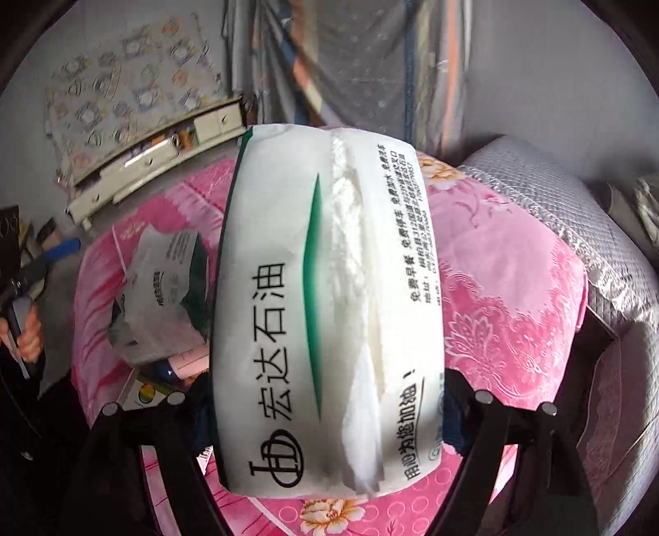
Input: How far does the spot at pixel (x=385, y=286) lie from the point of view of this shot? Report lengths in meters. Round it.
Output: 0.08 m
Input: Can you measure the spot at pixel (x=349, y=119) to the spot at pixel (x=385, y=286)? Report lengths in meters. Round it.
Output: 1.65 m
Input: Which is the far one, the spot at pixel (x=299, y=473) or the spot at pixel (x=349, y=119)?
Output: the spot at pixel (x=349, y=119)
